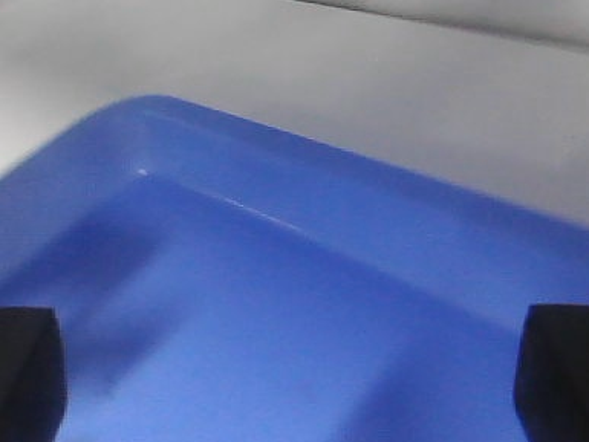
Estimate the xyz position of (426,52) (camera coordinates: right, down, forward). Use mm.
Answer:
(67, -86, 381)

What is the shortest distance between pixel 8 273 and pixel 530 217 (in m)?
0.207

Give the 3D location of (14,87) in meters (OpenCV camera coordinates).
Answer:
(-0.170, -0.081, 0.456)

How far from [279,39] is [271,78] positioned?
1.73 inches

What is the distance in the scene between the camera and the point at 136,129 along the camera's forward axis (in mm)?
336

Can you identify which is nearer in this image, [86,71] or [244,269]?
[244,269]

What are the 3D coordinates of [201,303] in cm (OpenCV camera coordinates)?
(-3.4, 3.0, 27.8)

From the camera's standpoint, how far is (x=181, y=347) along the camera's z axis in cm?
26.4

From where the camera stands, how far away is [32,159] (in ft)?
1.048

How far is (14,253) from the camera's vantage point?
1.033ft

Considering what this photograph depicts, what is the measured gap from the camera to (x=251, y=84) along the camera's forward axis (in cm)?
39.4

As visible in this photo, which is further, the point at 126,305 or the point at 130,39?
the point at 130,39

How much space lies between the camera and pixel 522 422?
108 mm

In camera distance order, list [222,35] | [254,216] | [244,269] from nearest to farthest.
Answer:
[244,269] < [254,216] < [222,35]

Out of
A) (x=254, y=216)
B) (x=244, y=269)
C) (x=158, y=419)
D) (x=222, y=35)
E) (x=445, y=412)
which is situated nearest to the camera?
(x=445, y=412)

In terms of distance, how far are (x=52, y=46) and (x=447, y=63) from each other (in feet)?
0.874

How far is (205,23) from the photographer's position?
1.527 feet

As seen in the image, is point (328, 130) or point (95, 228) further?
point (328, 130)

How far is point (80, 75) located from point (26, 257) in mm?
169

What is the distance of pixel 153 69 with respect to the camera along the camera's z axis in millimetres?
434

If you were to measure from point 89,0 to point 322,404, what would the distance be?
1.325 ft

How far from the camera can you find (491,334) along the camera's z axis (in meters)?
0.240

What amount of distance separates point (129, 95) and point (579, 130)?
0.776ft
